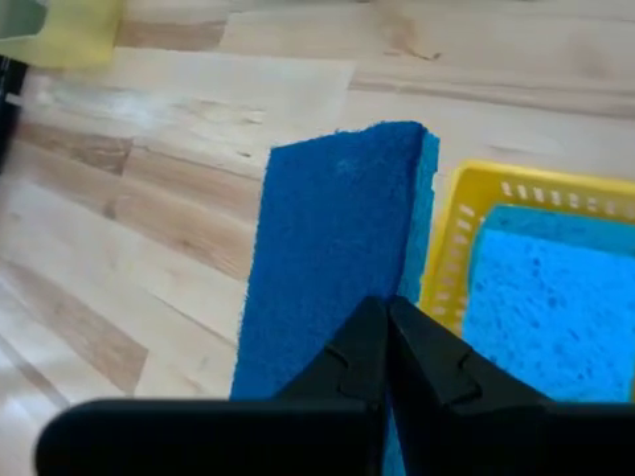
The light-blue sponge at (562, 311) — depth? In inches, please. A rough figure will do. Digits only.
6

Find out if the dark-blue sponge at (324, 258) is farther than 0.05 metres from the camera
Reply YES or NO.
YES.

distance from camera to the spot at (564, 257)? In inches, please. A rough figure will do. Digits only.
6

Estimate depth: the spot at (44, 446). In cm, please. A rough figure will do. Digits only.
4

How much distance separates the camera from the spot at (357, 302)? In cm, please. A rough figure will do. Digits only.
11

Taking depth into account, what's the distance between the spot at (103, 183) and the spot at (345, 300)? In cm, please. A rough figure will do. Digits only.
42

